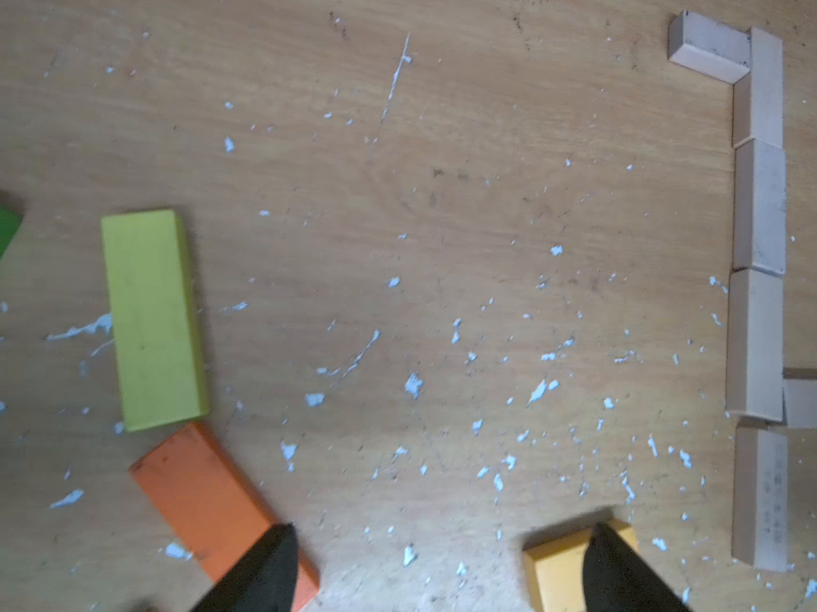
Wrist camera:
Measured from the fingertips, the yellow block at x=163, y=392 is 5.4 in away.
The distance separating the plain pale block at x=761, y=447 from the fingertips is 9.8 in.
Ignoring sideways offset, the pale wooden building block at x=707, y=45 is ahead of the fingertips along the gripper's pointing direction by 10.4 in.
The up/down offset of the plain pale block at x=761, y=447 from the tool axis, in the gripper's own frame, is 3.3 in down.
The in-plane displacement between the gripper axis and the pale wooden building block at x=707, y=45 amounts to 7.6 in to the right and 5.0 in up.
